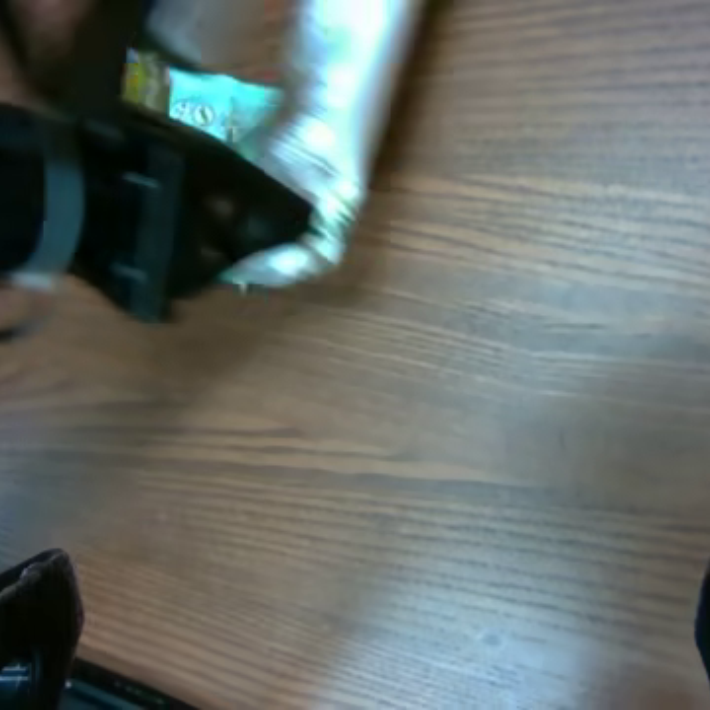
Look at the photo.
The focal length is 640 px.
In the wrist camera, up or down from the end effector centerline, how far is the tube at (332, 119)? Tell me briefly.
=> 1.7 in up in the wrist view.
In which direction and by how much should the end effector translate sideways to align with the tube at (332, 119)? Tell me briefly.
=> 1.1 in to the left, more or less.
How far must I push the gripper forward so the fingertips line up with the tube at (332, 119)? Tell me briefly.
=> 10.6 in in the pointing direction.
